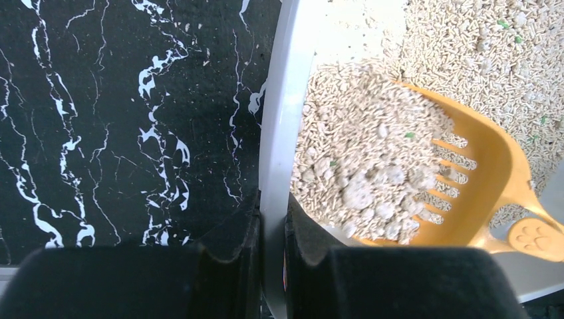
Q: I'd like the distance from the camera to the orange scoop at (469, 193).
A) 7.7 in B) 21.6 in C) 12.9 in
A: A)
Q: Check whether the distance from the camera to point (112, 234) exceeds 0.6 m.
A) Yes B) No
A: B)
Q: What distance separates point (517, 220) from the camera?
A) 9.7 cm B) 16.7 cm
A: B)
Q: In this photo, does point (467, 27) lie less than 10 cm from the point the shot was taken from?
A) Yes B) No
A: B)
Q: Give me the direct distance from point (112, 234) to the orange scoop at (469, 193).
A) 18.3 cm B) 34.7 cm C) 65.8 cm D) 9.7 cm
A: B)
